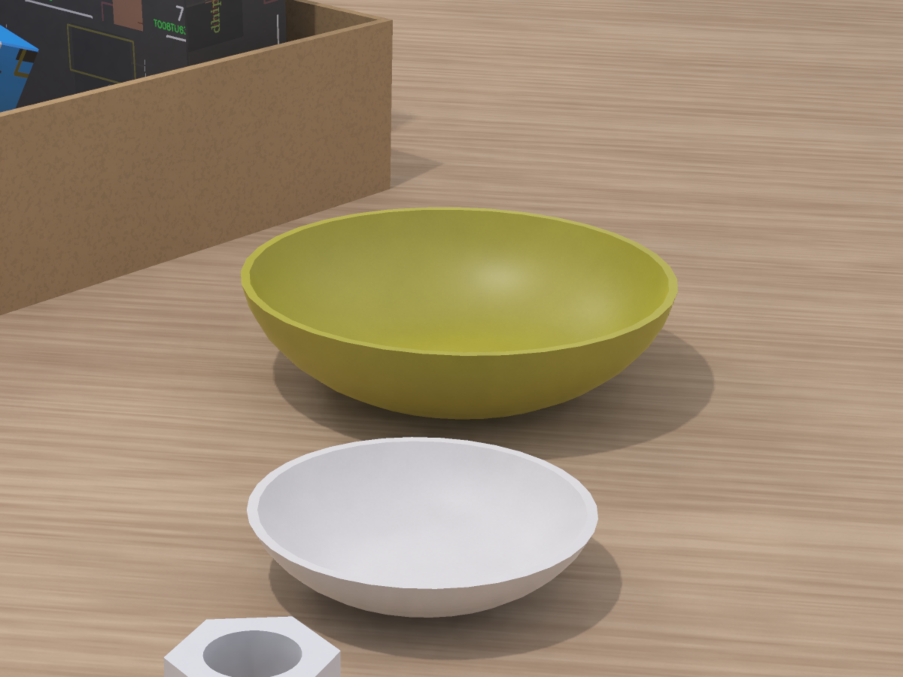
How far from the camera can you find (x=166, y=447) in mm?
758

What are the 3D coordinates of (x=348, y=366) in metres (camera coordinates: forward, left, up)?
(0.748, 0.033, -0.009)

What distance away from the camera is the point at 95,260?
2.936ft

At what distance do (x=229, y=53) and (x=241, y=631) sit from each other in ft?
1.375

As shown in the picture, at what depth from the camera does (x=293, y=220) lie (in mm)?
976

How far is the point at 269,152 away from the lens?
37.57 inches

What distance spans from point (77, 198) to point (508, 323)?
17.0 centimetres

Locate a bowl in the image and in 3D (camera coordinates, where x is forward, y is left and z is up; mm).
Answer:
(458, 307), at (859, -3, 11)

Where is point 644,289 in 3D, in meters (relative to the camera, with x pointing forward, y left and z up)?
(0.823, -0.068, 0.017)

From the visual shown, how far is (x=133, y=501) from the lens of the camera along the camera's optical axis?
720 millimetres

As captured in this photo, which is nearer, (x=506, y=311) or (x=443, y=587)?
(x=443, y=587)

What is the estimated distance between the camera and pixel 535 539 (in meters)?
0.684

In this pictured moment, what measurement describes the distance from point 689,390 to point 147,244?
0.231 m

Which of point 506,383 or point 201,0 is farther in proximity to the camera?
point 201,0

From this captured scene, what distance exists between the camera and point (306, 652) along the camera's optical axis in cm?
59.2

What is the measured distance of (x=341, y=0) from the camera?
4.429 ft

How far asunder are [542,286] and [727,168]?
9.06 inches

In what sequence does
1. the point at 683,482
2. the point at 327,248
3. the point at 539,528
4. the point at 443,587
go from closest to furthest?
the point at 443,587 → the point at 539,528 → the point at 683,482 → the point at 327,248
